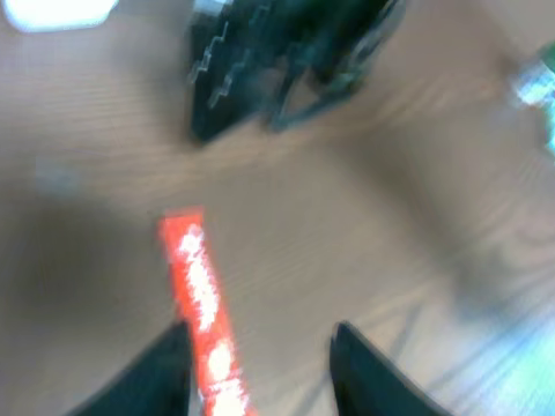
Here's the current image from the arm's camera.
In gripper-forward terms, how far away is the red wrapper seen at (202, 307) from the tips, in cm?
It's 14.9 cm.
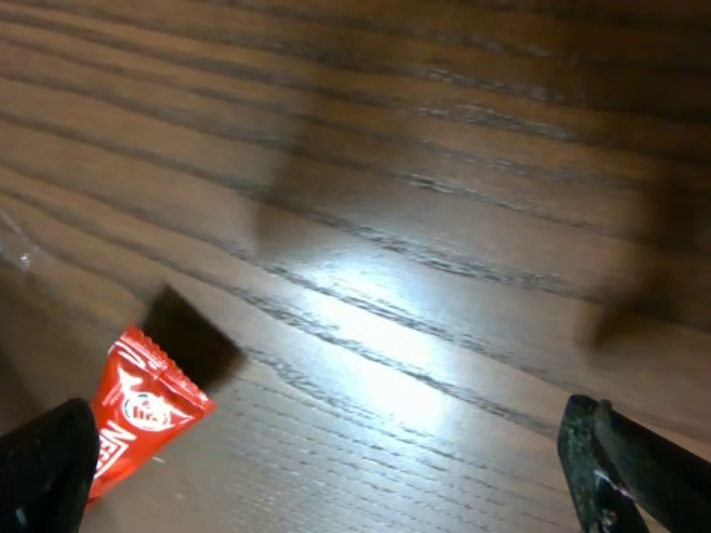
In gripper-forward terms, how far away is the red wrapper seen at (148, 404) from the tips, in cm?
It's 3.7 cm.
